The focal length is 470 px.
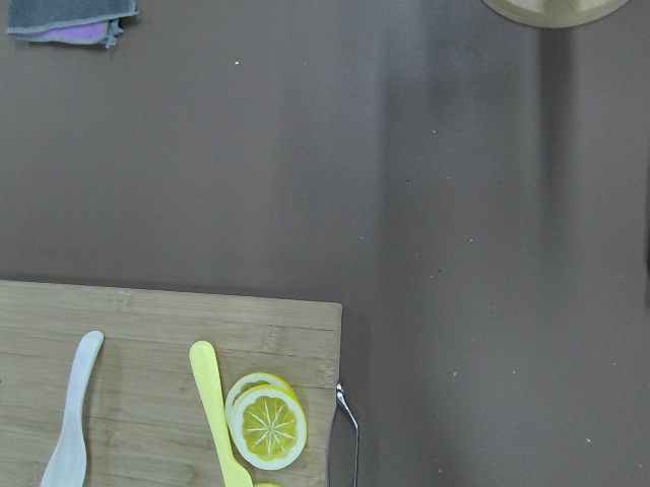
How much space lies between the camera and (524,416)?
13.69 inches

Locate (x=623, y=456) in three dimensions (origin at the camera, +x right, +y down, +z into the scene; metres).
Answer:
(0.212, 0.153, 0.333)

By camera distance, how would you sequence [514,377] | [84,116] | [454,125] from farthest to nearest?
[84,116] > [454,125] > [514,377]

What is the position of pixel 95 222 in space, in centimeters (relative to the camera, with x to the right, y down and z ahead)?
(-21.0, -1.8, 42.8)

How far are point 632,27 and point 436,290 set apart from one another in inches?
9.79

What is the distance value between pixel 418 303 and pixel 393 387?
0.223ft

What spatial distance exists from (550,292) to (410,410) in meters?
0.14

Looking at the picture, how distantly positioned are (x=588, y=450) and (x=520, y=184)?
0.660 ft

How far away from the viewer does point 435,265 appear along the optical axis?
0.37 metres

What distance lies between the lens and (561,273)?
1.150 ft

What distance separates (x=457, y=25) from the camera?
0.38 m

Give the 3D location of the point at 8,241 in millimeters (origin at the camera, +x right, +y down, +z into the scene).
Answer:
(-302, 0, 445)

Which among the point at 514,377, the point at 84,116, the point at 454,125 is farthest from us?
the point at 84,116

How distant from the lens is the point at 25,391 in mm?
408

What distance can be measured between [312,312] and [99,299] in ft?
0.61

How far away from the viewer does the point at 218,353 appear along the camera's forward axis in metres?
0.38

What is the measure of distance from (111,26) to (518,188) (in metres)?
0.39

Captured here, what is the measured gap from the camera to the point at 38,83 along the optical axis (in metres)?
0.45

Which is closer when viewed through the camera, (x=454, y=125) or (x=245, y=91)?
(x=454, y=125)

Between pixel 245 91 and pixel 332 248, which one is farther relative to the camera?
pixel 245 91

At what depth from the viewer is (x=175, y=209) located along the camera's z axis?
41.4 cm

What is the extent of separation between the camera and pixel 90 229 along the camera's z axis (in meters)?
0.43

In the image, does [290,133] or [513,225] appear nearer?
[513,225]
